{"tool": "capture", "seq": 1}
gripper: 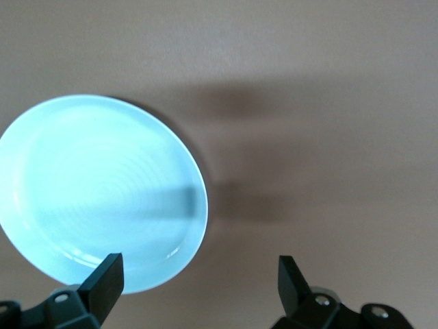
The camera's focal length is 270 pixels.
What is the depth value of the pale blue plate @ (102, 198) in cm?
24.2 centimetres
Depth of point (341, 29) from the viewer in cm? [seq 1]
19.8 centimetres
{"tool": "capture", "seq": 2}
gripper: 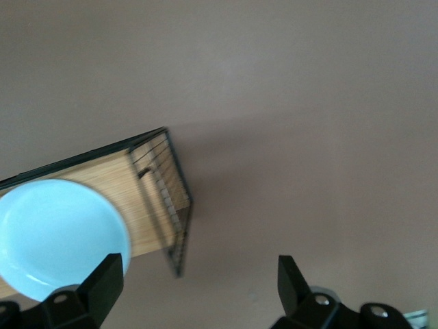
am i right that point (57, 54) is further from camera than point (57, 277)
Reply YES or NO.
YES
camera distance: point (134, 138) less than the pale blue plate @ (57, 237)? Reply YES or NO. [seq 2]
NO
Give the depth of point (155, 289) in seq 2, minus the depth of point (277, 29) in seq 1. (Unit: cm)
38.0 centimetres
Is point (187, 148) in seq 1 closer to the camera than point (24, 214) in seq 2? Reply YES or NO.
YES
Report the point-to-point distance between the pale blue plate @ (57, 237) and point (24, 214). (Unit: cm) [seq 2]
5.3 centimetres
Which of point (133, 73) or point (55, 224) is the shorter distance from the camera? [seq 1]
point (133, 73)
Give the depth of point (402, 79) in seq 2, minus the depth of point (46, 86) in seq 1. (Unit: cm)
27.9 centimetres
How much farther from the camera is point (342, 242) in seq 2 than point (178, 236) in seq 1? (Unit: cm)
32.3 centimetres
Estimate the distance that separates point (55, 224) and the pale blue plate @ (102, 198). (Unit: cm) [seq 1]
5.4 centimetres
